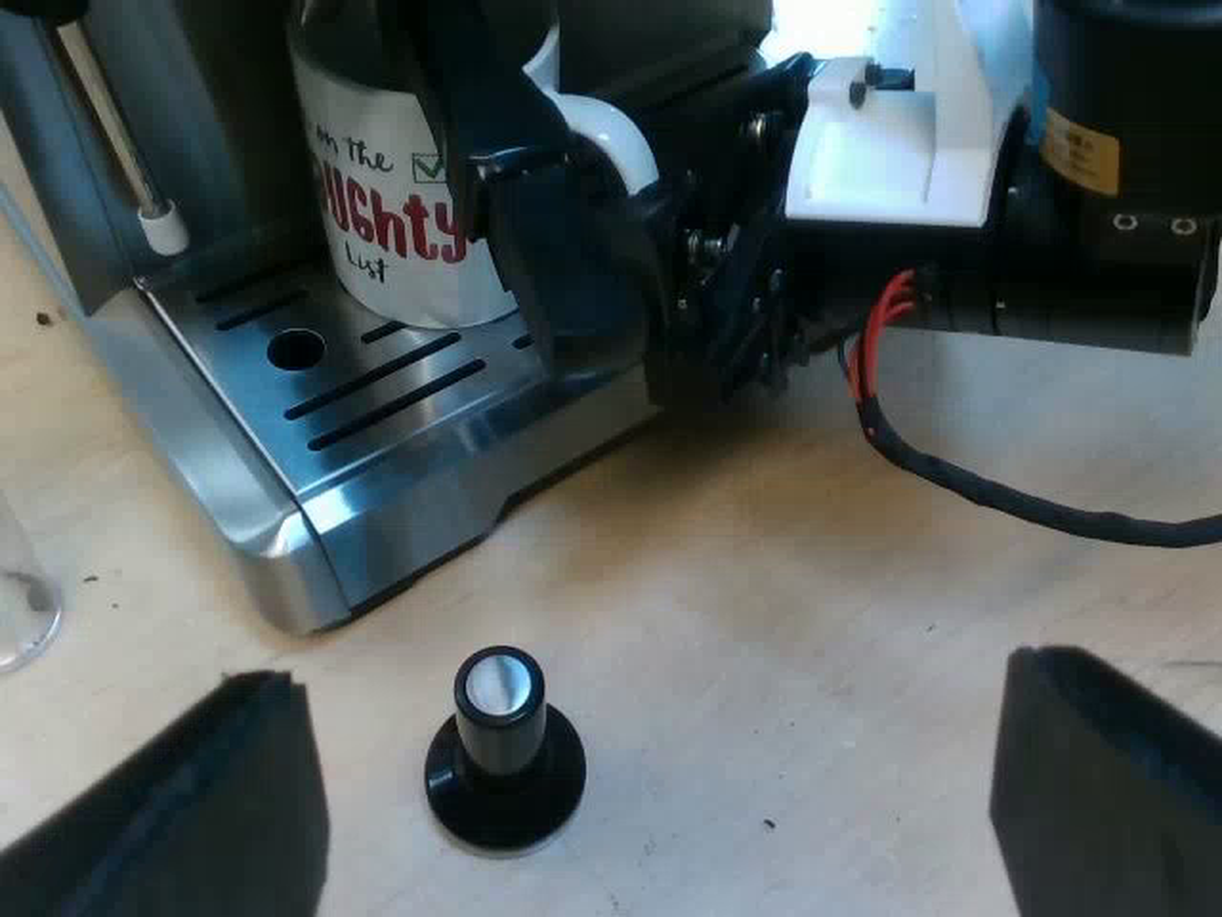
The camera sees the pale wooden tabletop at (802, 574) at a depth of 41.6 cm.
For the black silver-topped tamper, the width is 4.7 cm.
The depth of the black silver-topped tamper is 31.8 cm.
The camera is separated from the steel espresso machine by 36.3 cm.
